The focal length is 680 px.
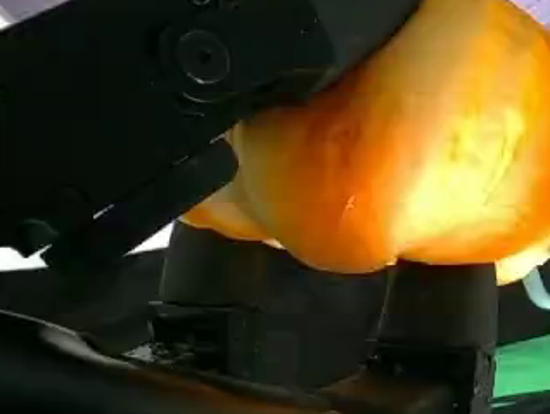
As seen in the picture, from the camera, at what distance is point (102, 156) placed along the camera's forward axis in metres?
0.077

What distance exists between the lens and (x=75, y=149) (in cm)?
7.5

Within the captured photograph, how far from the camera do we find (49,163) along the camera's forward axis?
74mm

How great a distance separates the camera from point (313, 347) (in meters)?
0.732

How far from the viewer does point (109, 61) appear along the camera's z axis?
0.077 meters

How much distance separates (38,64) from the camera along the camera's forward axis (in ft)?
0.243

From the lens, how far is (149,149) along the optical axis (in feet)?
0.259

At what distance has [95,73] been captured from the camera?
77mm

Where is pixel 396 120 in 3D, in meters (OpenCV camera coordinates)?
(0.017, -0.012, 0.093)

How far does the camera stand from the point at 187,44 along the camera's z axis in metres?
0.081

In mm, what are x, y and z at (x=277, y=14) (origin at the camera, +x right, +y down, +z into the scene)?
(1, -24, 87)
